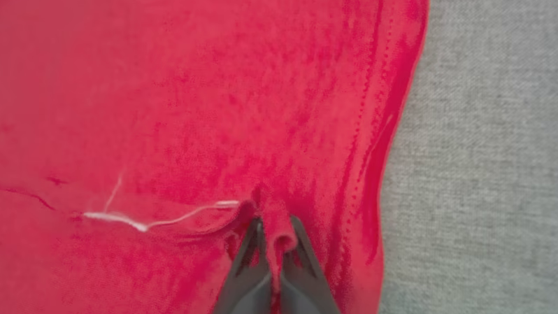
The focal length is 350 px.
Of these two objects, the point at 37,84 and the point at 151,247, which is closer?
the point at 151,247

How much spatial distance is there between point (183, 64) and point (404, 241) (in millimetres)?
96

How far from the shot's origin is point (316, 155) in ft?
0.341

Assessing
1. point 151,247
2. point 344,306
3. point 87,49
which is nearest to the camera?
point 344,306

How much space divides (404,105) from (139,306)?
4.14 inches

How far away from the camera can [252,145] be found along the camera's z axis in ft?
0.365

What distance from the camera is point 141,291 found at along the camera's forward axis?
0.108 metres

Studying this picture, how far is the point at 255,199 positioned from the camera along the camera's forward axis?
104 millimetres

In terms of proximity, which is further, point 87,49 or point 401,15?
point 87,49

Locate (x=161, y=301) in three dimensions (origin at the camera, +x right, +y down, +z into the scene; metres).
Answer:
(-0.038, 0.046, 0.105)

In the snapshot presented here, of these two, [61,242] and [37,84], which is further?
[37,84]

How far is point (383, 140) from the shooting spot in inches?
4.00

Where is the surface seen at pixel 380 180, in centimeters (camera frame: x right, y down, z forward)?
(2.9, 0.7, 9.9)

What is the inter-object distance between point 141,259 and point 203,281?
0.95 inches

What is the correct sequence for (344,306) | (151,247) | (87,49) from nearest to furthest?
(344,306)
(151,247)
(87,49)

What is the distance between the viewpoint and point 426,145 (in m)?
0.101

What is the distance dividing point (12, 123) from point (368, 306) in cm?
15.7

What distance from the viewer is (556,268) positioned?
0.278 feet

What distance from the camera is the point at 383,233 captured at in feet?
0.315

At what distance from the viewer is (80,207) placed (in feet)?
0.391

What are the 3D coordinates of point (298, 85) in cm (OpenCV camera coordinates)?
(0.6, -2.3, 11.4)

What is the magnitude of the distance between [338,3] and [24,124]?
0.133 metres
